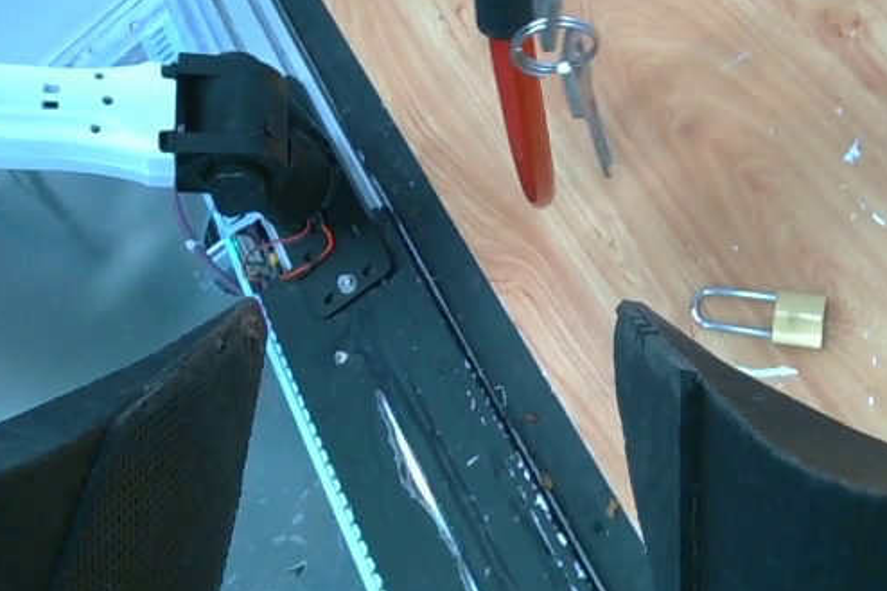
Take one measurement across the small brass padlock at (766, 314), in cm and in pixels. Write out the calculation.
Actual size ~ 7.3 cm
Opposite edges: (690, 305), (824, 322)
Size in pixels = sqrt((824 - 690)**2 + (322 - 305)**2) = 135 px
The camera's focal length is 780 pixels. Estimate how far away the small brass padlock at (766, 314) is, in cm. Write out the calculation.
Distance = focal length * actual size / size in pixels = 780 * 7.3 / 135 = 42.2 cm
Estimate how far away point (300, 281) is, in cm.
56.6
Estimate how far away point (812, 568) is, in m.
0.065
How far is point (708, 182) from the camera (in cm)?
47.7
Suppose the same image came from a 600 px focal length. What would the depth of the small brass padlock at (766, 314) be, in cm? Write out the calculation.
Distance = focal length * actual size / size in pixels = 600 * 7.3 / 135 = 32.4 cm
